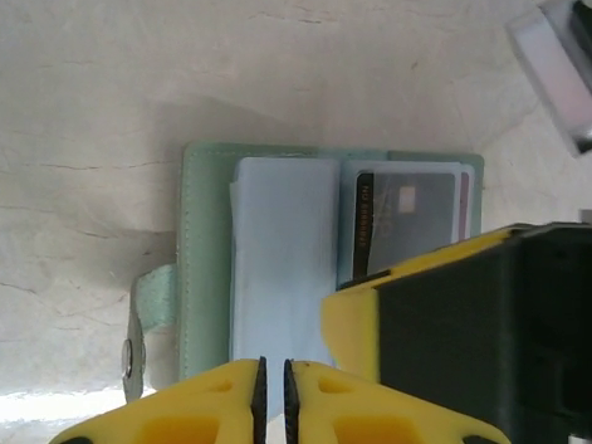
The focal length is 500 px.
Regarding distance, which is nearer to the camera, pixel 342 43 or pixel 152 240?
pixel 152 240

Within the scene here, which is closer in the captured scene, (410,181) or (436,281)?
(436,281)

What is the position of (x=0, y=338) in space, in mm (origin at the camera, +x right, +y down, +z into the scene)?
(-96, 38, 156)

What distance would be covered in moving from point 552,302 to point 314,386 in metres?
0.071

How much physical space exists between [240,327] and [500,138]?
16.8 cm

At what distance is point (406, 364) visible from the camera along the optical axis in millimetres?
132

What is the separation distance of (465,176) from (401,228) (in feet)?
0.147

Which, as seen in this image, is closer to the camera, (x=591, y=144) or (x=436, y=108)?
(x=591, y=144)

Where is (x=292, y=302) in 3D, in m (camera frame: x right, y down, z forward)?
(-0.002, 0.031, 0.195)

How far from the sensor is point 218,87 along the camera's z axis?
18.0 centimetres

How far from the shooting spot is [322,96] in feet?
0.664

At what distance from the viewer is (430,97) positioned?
23.1 centimetres

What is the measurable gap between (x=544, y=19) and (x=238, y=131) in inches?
4.22

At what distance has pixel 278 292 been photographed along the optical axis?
0.627 feet

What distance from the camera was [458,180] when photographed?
0.226 m

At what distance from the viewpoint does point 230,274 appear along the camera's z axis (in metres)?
0.188

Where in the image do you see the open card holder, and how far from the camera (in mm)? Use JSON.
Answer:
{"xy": [202, 249], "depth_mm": 184}

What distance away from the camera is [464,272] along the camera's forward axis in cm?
12.3
